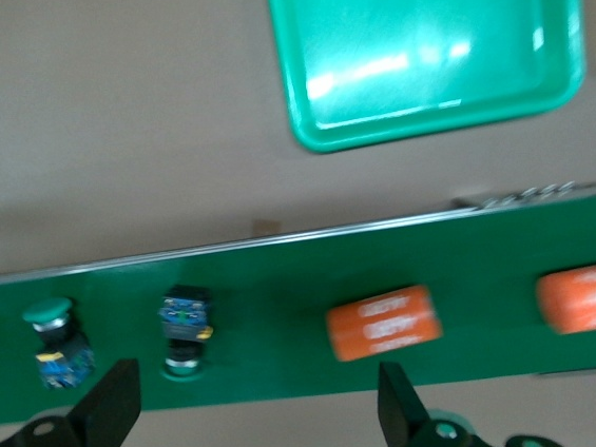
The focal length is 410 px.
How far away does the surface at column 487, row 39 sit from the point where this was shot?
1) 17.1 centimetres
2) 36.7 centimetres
2)
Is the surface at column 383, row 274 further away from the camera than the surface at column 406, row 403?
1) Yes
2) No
1)
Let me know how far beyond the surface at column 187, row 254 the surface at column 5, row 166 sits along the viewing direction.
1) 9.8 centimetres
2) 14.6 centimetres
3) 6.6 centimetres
3)
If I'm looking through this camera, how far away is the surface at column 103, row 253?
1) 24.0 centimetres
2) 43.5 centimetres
2)
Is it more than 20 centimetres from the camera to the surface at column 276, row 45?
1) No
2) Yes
2)
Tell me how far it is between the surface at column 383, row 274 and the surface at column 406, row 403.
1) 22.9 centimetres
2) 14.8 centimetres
1)
